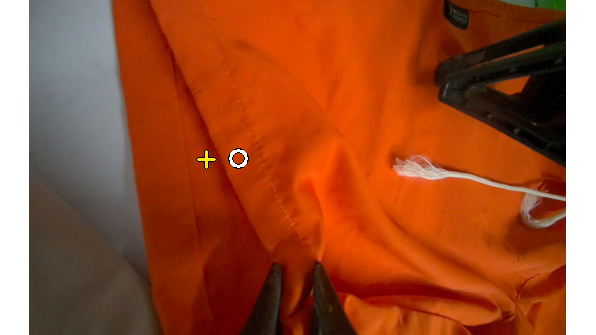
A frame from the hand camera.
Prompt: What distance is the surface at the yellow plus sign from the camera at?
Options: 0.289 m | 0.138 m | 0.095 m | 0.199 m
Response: 0.095 m

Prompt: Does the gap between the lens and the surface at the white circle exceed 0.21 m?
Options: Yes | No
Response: No

